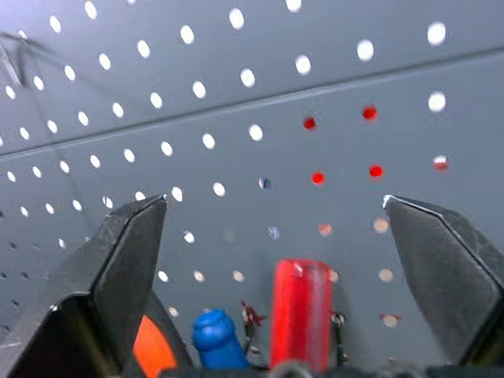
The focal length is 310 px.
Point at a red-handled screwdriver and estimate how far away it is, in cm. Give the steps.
Location: (302, 311)
Endpoints: (271, 312), (330, 315)
Apparent size = √((330 - 271)² + (315 - 312)²) = 59 px
Physical size ≈ 2.8 cm
Depth = focal length · physical size / apparent size = 310 · 2.8 / 59 = 14.7 cm
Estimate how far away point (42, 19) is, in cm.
17.6
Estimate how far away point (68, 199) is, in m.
0.206
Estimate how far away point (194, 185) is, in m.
0.173
